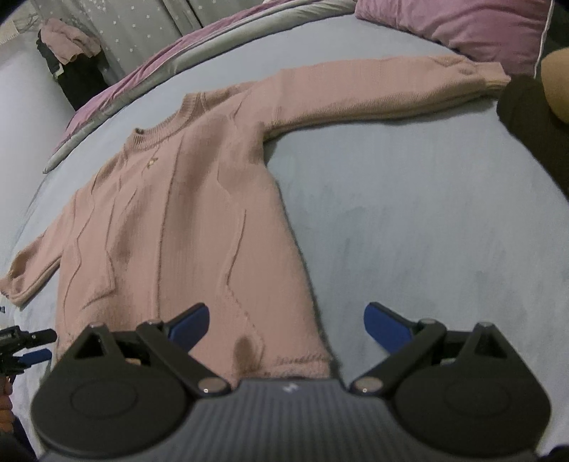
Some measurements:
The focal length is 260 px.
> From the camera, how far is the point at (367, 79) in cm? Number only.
28.3
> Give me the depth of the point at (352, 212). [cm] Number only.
21.3
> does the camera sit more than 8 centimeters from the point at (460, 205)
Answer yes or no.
yes
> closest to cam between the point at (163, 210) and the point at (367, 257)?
point at (367, 257)
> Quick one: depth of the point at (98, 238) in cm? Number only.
31.8
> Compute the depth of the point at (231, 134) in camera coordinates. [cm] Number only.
32.4
